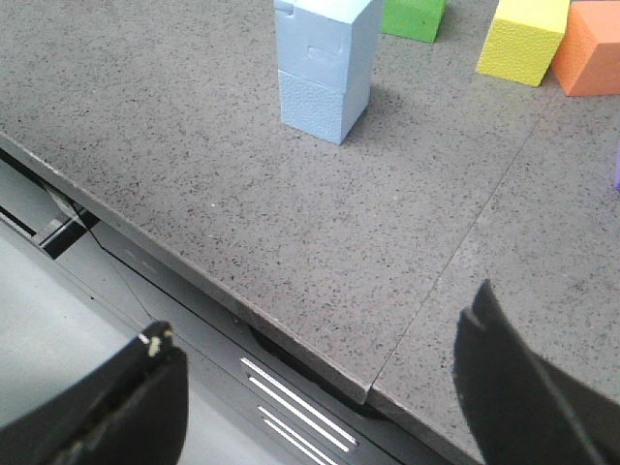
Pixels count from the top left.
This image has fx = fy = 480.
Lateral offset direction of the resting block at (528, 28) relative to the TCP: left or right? right
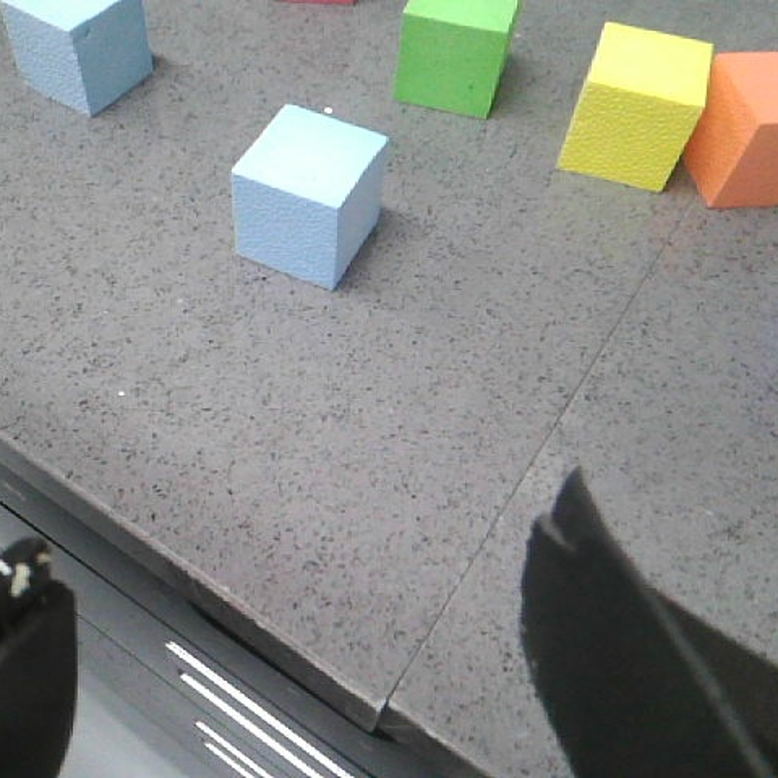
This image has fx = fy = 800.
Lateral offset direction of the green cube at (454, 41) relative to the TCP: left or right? right
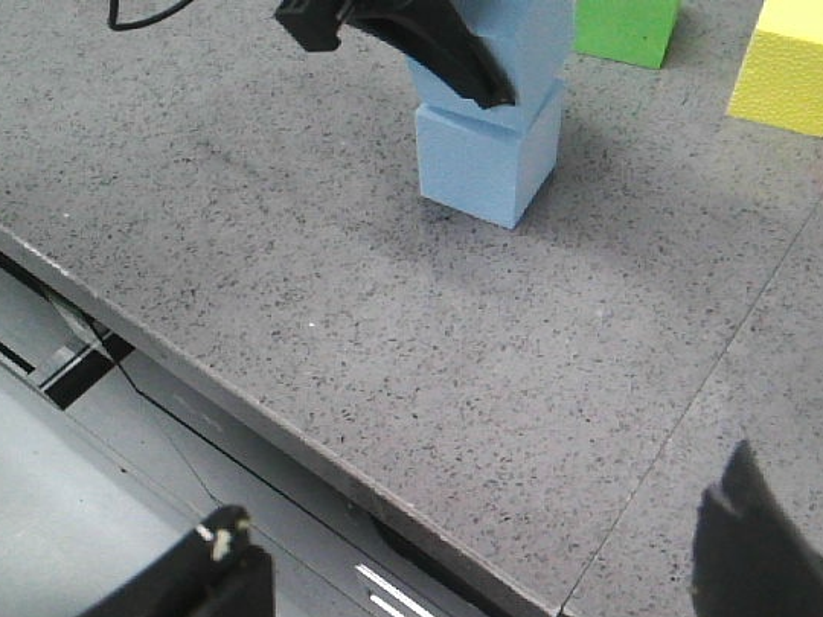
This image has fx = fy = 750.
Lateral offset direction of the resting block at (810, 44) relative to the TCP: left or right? right
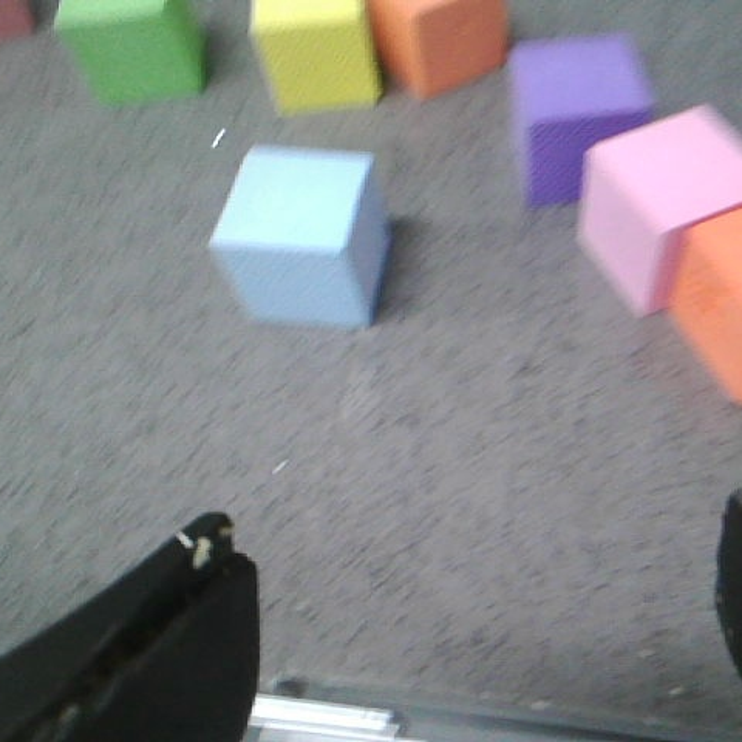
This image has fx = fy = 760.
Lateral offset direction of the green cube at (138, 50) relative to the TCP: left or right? left
